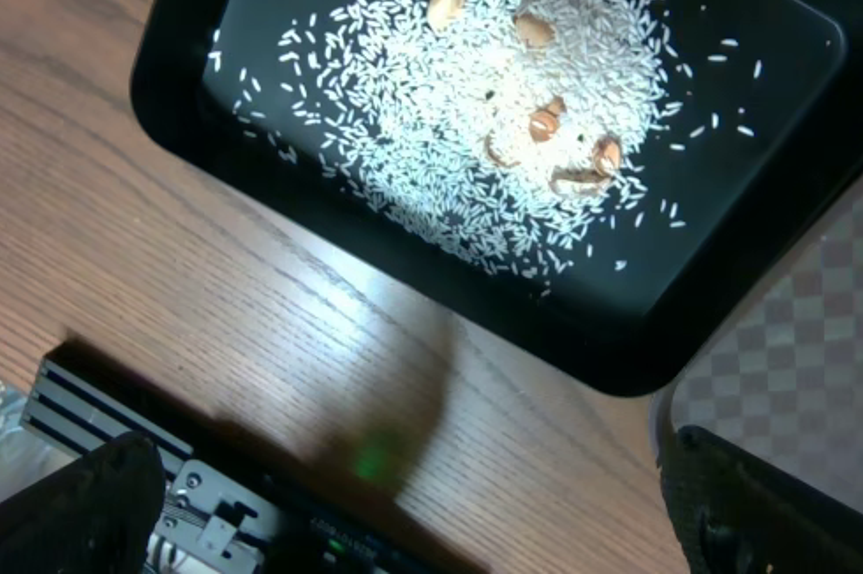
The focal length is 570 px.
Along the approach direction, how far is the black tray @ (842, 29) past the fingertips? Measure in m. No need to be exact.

The black tray @ (842, 29) is 0.17 m ahead.

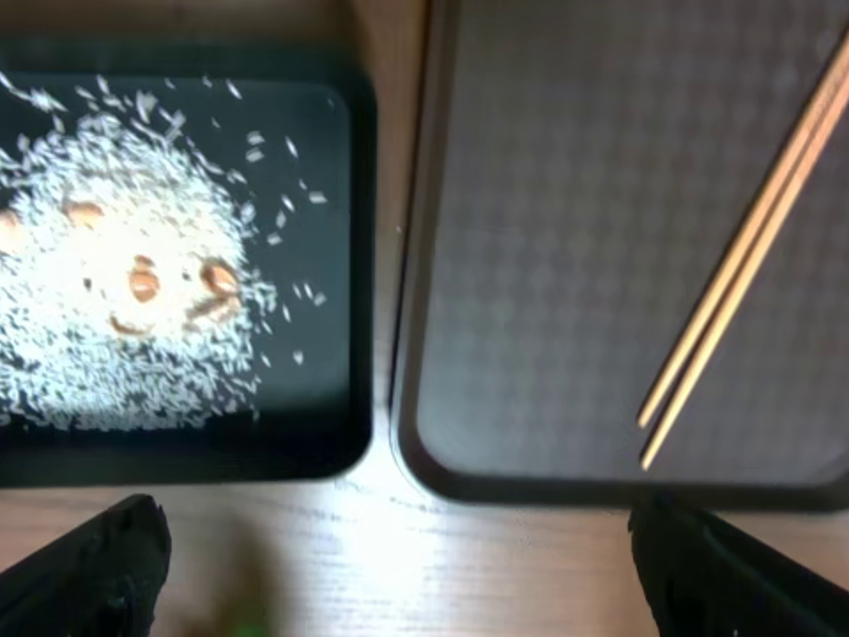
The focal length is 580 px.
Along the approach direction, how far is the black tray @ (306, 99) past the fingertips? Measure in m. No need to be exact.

The black tray @ (306, 99) is 0.20 m ahead.

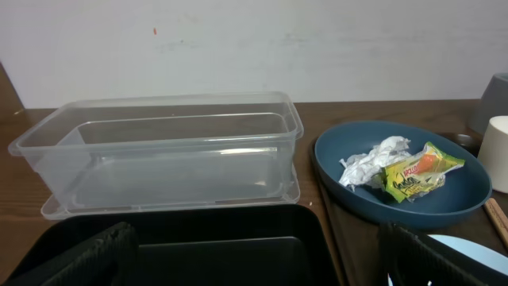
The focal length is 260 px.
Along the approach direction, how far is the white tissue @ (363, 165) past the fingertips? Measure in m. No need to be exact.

The white tissue @ (363, 165) is 0.22 m ahead.

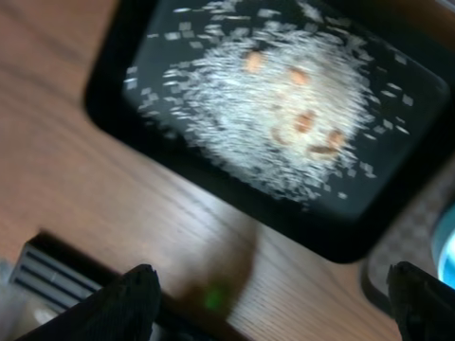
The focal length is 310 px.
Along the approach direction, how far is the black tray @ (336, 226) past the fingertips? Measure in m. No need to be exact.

The black tray @ (336, 226) is 0.17 m ahead.

